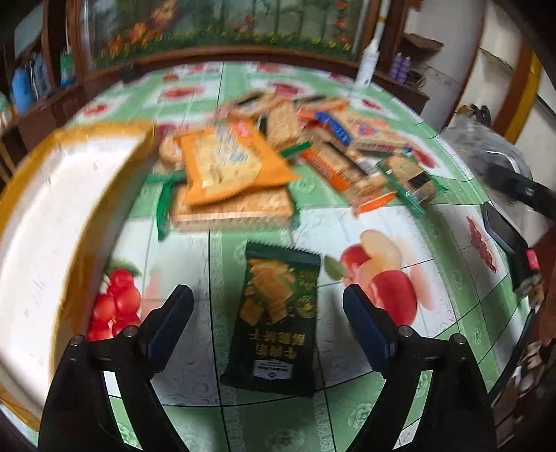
Operator: Could you check which is nearer to the camera, the dark green cracker packet seen at (274,323) or the tablecloth seen at (434,277)?
Robot: dark green cracker packet
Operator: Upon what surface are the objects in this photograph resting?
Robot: The objects are resting on a table covered with a cloth printed with a fruit pattern.
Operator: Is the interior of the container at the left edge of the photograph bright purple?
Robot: No, the interior of the container at the left edge is white.
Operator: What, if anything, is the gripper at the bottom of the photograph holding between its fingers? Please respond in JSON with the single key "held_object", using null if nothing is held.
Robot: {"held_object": null}
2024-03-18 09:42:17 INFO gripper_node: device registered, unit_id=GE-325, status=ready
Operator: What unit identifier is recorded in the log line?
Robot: GE-325
